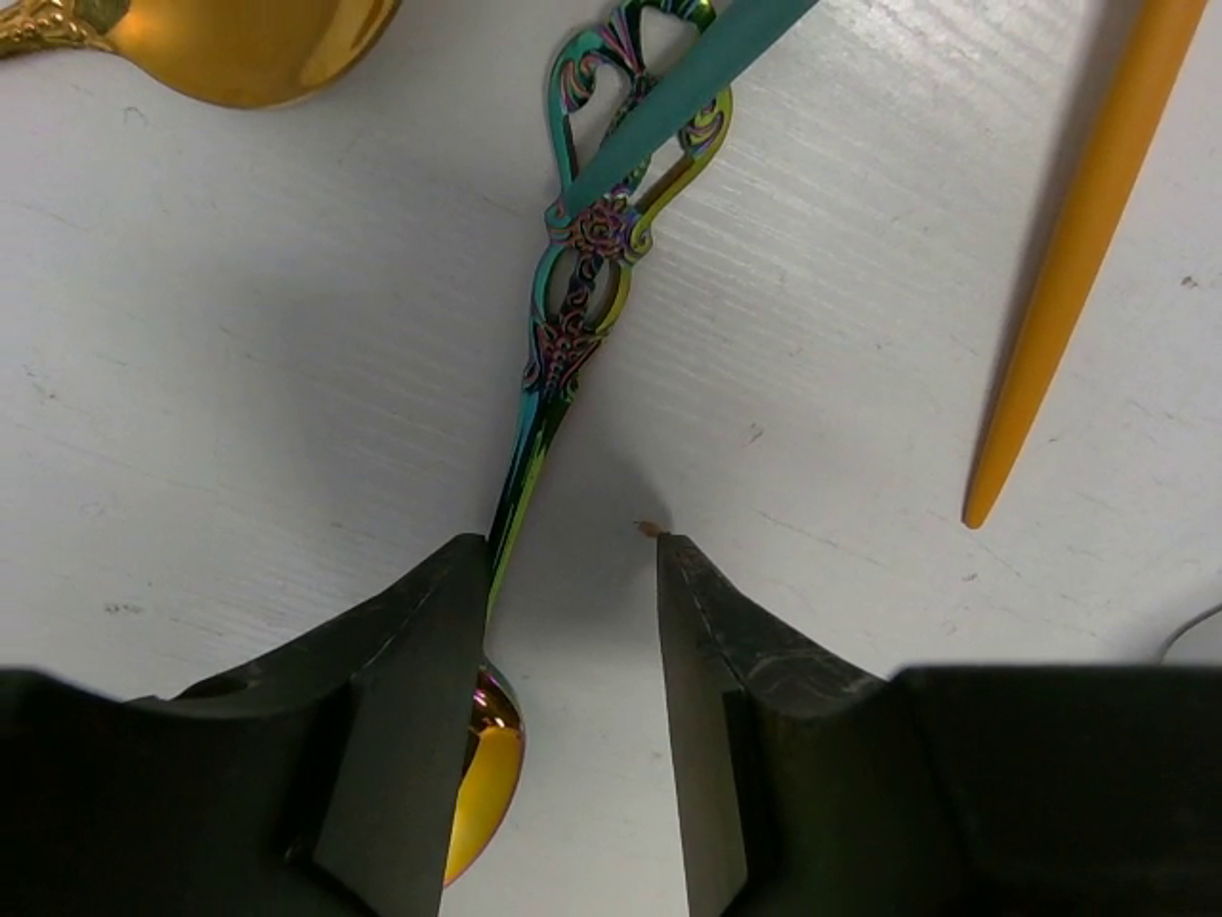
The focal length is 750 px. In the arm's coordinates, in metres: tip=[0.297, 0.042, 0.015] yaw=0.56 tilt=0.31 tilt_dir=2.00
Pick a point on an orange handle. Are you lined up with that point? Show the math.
Orange handle: at (1081, 247)
Where the gripper would land: (569, 532)
Offset right in the picture ≈ 0.082 m
Offset up in the picture ≈ 0.059 m
Picture right, in the arm's axes = (cos(yaw), sin(yaw)) = (cos(0.56), sin(0.56)) = (0.847, 0.531)
Picture up, in the arm's axes = (-sin(yaw), cos(yaw)) = (-0.531, 0.847)
Move = offset right * picture right + offset up * picture up = 0.082 * (0.847, 0.531) + 0.059 * (-0.531, 0.847) = (0.038, 0.094) m
Target = tip + move = (0.297, 0.042) + (0.038, 0.094) = (0.335, 0.136) m
Length of the move = sqrt(0.038^2 + 0.094^2) = 0.101 m
Lined up (within 0.02 m)? 0.101 >= 0.02, so no
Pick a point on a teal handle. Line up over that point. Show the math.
Teal handle: at (671, 96)
Where the gripper would land: (569, 532)
Offset right in the picture ≈ 0.017 m
Offset up in the picture ≈ 0.081 m
Picture right, in the arm's axes = (cos(yaw), sin(yaw)) = (cos(0.56), sin(0.56)) = (0.847, 0.531)
Picture up, in the arm's axes = (-sin(yaw), cos(yaw)) = (-0.531, 0.847)
Move = offset right * picture right + offset up * picture up = 0.017 * (0.847, 0.531) + 0.081 * (-0.531, 0.847) = (-0.029, 0.078) m
Target = tip + move = (0.297, 0.042) + (-0.029, 0.078) = (0.268, 0.120) m
Length of the move = sqrt((-0.029)^2 + 0.078^2) = 0.083 m
Lined up before the move (within 0.02 m)? 0.083 >= 0.02, so no
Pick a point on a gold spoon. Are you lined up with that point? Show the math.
Gold spoon: at (251, 39)
Where the gripper would land: (569, 532)
Offset right in the picture ≈ -0.038 m
Offset up in the picture ≈ 0.090 m
Picture right, in the arm's axes = (cos(yaw), sin(yaw)) = (cos(0.56), sin(0.56)) = (0.847, 0.531)
Picture up, in the arm's axes = (-sin(yaw), cos(yaw)) = (-0.531, 0.847)
Move = offset right * picture right + offset up * picture up = -0.038 * (0.847, 0.531) + 0.090 * (-0.531, 0.847) = (-0.080, 0.056) m
Target = tip + move = (0.297, 0.042) + (-0.080, 0.056) = (0.217, 0.098) m
Length of the move = sqrt((-0.080)^2 + 0.056^2) = 0.098 m
Lined up (within 0.02 m)? 0.098 >= 0.02, so no
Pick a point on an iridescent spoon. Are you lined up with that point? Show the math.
Iridescent spoon: at (573, 325)
Where the gripper would land: (569, 532)
Offset right in the picture ≈ 0.002 m
Offset up in the picture ≈ 0.046 m
Picture right, in the arm's axes = (cos(yaw), sin(yaw)) = (cos(0.56), sin(0.56)) = (0.847, 0.531)
Picture up, in the arm's axes = (-sin(yaw), cos(yaw)) = (-0.531, 0.847)
Move = offset right * picture right + offset up * picture up = 0.002 * (0.847, 0.531) + 0.046 * (-0.531, 0.847) = (-0.023, 0.040) m
Target = tip + move = (0.297, 0.042) + (-0.023, 0.040) = (0.274, 0.082) m
Length of the move = sqrt((-0.023)^2 + 0.040^2) = 0.046 m
Lined up (within 0.02 m)? 0.046 >= 0.02, so no
